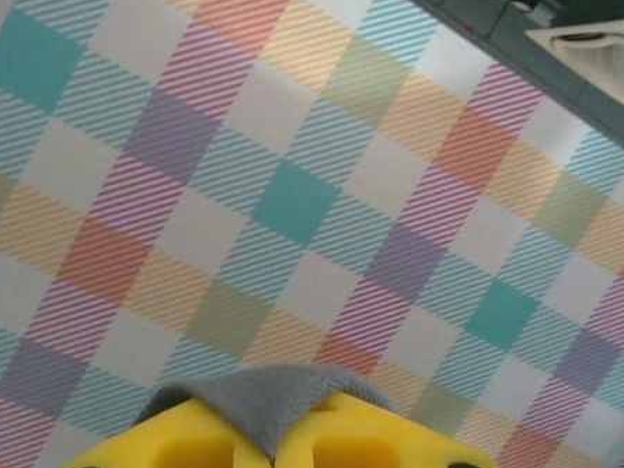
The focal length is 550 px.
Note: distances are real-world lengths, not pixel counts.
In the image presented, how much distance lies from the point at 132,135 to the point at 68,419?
14.89 inches

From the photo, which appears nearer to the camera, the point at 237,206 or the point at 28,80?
the point at 28,80

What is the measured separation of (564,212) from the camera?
789 millimetres

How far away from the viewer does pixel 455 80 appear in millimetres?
699

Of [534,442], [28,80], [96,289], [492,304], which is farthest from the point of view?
[534,442]

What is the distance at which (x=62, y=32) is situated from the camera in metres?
0.57

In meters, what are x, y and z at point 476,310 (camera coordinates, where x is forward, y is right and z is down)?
(0.801, 0.229, 0.106)

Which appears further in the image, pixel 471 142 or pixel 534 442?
pixel 534 442

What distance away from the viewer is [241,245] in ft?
2.27

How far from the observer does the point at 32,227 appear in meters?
0.62

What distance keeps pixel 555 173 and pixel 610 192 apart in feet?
0.31

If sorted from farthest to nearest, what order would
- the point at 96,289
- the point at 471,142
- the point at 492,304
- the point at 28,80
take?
the point at 492,304 > the point at 471,142 > the point at 96,289 > the point at 28,80

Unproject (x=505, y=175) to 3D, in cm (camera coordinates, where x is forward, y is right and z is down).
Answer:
(75.3, 25.7, -7.9)

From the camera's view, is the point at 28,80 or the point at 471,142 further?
the point at 471,142

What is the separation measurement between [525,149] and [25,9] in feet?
2.09

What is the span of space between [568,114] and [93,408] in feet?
2.41

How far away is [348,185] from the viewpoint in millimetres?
705

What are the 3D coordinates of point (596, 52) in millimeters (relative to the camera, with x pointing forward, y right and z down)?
(3245, 1648, -1056)

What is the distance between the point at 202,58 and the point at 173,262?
9.88 inches

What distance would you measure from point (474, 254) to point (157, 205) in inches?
16.93

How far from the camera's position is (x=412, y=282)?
0.77 metres

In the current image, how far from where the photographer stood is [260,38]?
62.8 cm

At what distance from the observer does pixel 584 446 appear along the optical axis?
3.010ft
